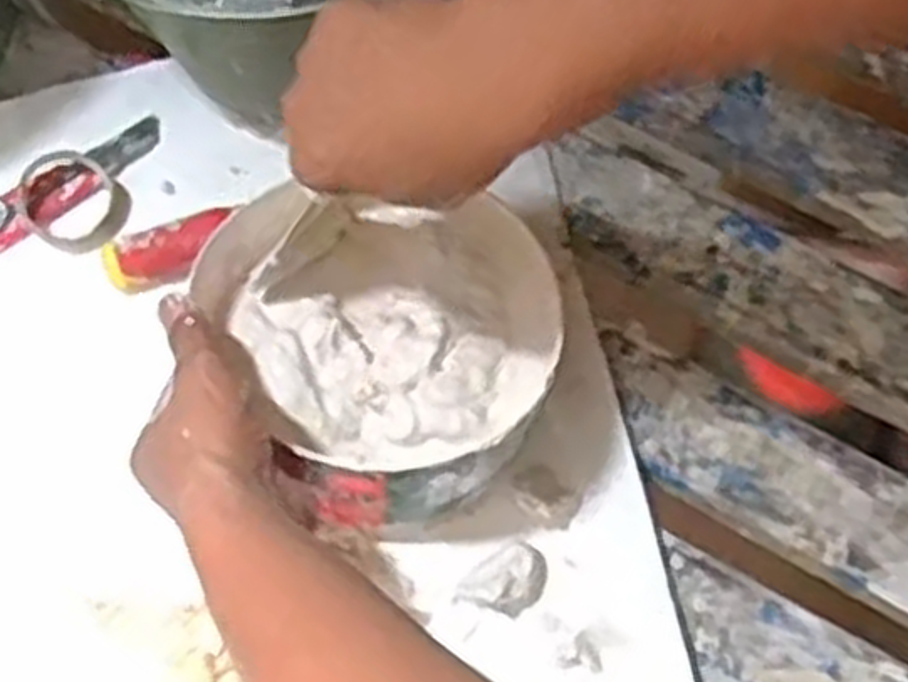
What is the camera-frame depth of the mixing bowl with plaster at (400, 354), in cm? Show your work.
Edge pixels: (188, 298), (562, 298)
Real size parallel to the image plane ~ 18.8 cm
Size in pixels = 562 - 188 = 374 px
Focal length ~ 1250 px
Distance = focal length * real size / size in pixels = 1250 * 18.8 / 374 = 62.8 cm
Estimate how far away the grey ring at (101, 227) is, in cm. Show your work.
Edge pixels: (32, 163), (109, 240)
Real size parallel to the image plane ~ 6.3 cm
Size in pixels = sqrt((109 - 32)**2 + (240 - 163)**2) = 109 px
Distance = focal length * real size / size in pixels = 1250 * 6.3 / 109 = 72.2 cm
